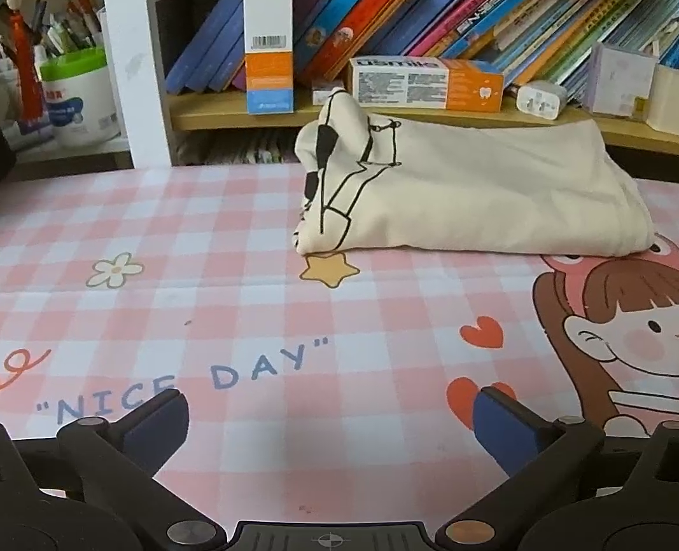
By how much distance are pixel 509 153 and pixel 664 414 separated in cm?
22.3

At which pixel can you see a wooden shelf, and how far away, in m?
[459, 114], 0.412 m

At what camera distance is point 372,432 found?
0.649ft

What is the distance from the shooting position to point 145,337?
0.24 meters

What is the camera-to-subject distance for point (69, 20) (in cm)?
46.6

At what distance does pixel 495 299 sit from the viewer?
10.52 inches

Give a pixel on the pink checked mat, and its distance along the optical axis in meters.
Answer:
(217, 299), 0.267 meters

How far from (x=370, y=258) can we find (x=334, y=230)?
1.22 inches

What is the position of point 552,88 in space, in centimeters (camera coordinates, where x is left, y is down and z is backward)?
(-21.7, -19.2, -42.3)

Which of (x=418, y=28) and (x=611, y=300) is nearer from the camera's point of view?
(x=611, y=300)

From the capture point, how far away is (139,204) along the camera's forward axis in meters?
0.35

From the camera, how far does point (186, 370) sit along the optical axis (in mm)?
223

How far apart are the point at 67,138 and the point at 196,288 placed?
1.013ft

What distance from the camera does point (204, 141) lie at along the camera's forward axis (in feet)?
1.54

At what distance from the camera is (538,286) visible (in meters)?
0.28

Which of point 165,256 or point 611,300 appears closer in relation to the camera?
point 611,300

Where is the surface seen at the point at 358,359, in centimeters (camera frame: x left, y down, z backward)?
(-0.9, 4.1, -23.1)

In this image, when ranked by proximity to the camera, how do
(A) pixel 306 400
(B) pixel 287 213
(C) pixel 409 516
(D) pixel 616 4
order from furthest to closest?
(D) pixel 616 4, (B) pixel 287 213, (A) pixel 306 400, (C) pixel 409 516

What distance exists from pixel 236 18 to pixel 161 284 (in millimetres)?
288
